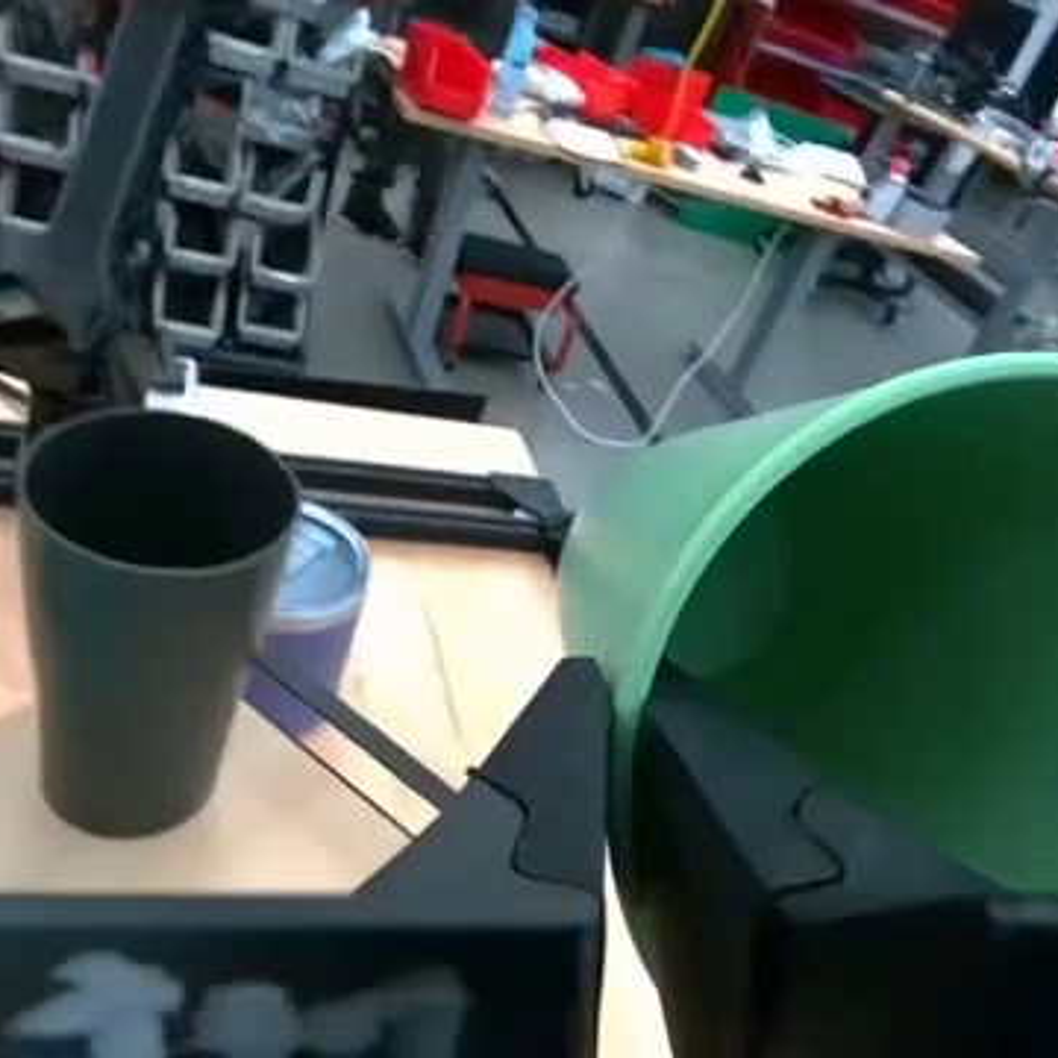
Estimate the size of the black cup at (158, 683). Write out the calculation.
True size ~ 14.0 cm
Endpoints: (158, 412), (158, 830)
Size in the image = 830 - 412 = 418 px
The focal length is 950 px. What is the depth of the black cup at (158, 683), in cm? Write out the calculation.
Depth = focal length * true size / size in the image = 950 * 14.0 / 418 = 31.8 cm
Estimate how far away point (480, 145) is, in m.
2.471
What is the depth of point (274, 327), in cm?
229.0
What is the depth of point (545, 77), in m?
2.359
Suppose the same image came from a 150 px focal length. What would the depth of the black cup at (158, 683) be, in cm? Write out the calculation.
Depth = focal length * true size / size in the image = 150 * 14.0 / 418 = 5.0 cm
